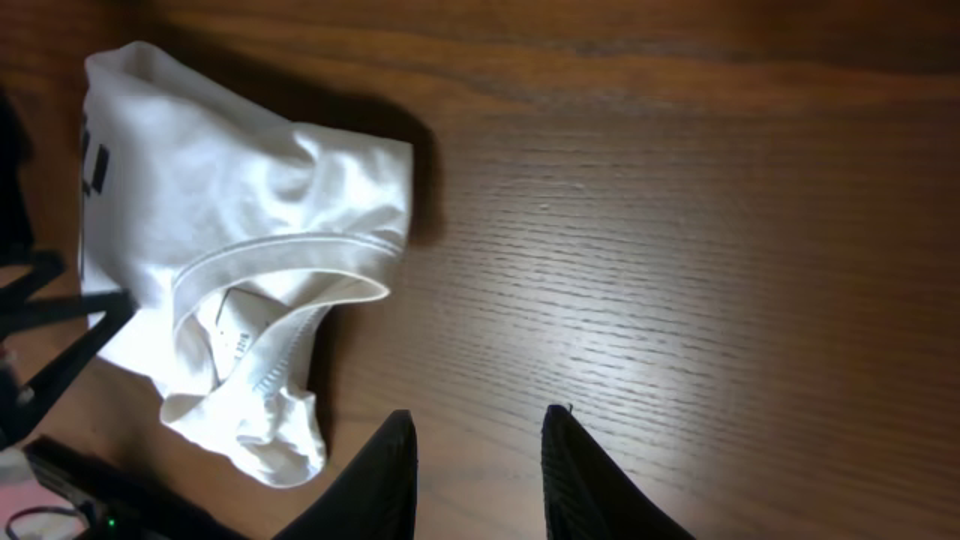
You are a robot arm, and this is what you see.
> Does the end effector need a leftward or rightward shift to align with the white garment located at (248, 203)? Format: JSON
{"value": "left"}
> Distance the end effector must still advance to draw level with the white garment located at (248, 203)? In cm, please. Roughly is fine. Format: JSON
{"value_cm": 14}
